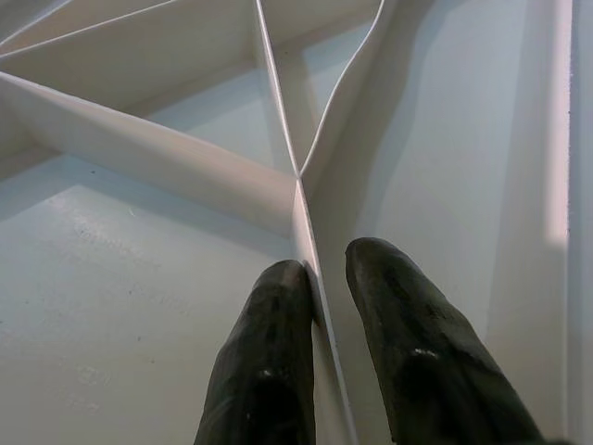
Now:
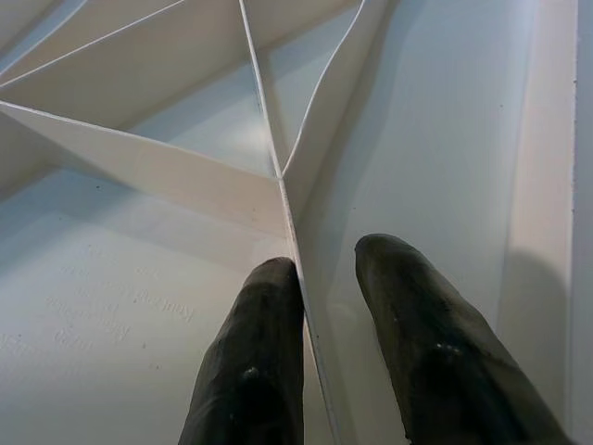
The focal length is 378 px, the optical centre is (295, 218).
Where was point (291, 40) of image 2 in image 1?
out of view
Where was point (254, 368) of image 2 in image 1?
on the gripper
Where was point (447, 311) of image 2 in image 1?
on the gripper
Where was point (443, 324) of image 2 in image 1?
on the gripper
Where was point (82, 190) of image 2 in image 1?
out of view
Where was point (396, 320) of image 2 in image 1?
on the gripper
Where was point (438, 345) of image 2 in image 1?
on the gripper
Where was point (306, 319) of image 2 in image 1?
on the gripper
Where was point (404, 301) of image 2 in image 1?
on the gripper
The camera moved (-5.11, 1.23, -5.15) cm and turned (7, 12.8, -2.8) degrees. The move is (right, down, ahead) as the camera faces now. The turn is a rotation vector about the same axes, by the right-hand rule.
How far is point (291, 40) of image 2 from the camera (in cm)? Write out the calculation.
Match in image 1: out of view, so can't triangulate
Estimated depth ~ 18.4 cm
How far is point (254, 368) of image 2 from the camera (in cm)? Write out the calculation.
Match in image 1: it moves with the camera, so can't triangulate
Estimated depth ~ 6.1 cm
